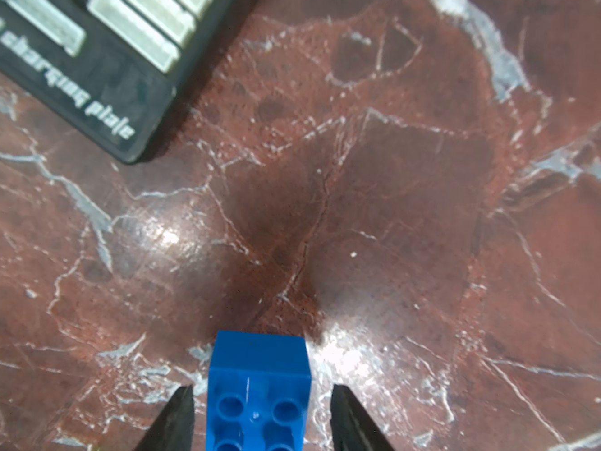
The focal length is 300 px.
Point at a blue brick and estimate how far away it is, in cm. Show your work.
Position in the image: (260, 379)
Endpoints: (207, 396), (308, 404)
Size in the image = √((308 − 207)² + (404 − 396)²) = 101 px
True size ≈ 3.0 cm
Distance = focal length × true size / size in the image = 300 × 3.0 / 101 = 8.9 cm
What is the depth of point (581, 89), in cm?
8.6
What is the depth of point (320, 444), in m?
0.122
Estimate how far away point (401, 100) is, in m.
0.088
